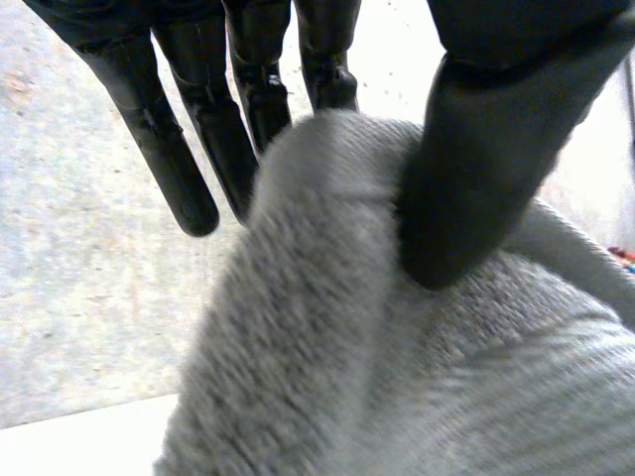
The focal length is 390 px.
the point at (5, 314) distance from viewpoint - 17.7in
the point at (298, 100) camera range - 29.5in
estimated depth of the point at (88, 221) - 20.1in
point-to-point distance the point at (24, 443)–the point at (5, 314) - 5.8in
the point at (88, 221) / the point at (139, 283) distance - 4.1in
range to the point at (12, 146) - 18.4in
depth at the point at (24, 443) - 15.7in
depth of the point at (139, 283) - 21.4in
